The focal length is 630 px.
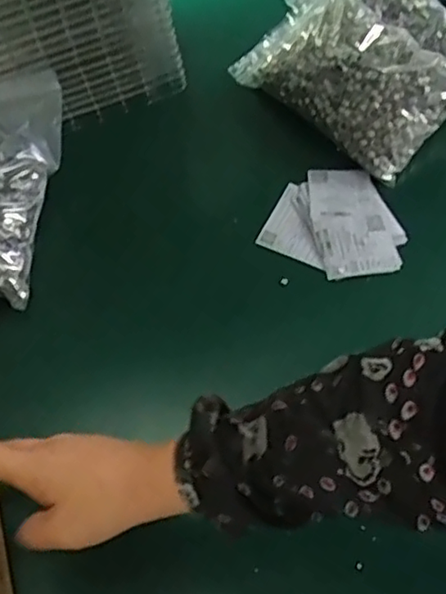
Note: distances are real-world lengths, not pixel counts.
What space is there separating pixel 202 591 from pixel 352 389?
0.657ft

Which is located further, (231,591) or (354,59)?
(354,59)

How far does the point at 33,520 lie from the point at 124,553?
3.29 inches

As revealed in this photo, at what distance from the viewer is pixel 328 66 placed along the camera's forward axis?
0.609 m

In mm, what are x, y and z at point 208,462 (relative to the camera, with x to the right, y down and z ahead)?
(-7, 86, 333)

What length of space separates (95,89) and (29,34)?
0.093 meters

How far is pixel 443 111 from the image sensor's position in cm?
60.0

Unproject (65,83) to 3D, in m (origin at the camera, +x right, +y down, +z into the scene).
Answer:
(-0.152, -0.207, 0.610)

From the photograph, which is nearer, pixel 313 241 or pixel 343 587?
pixel 343 587

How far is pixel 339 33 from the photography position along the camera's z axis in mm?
610

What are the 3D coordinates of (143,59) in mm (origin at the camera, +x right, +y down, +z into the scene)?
(-81, -243, 639)

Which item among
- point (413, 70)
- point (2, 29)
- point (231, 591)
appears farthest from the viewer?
point (413, 70)

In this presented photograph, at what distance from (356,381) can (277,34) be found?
48.4 cm

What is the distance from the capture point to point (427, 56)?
0.608 m

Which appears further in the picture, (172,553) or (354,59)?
(354,59)

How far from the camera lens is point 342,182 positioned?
0.595m

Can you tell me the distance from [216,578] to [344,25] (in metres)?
0.523

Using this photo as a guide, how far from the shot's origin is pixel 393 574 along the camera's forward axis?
431mm

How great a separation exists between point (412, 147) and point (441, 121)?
4.5 centimetres

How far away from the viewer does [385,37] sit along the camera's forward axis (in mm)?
598

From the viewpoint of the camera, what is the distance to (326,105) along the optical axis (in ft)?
1.980

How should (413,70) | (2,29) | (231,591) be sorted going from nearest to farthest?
(231,591)
(2,29)
(413,70)

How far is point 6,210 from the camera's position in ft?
1.779
